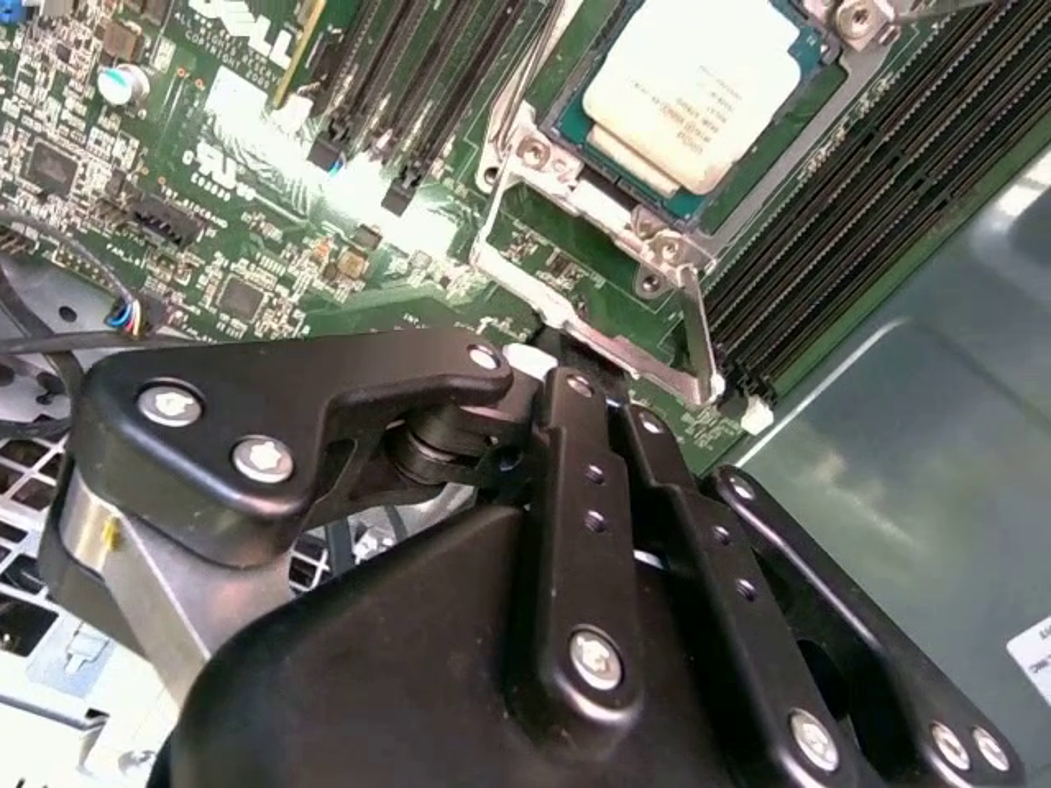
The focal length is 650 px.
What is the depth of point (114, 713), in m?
0.173
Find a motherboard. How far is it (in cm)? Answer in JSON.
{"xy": [687, 184], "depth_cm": 17.3}
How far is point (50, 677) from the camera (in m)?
0.172
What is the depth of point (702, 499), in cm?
10.7
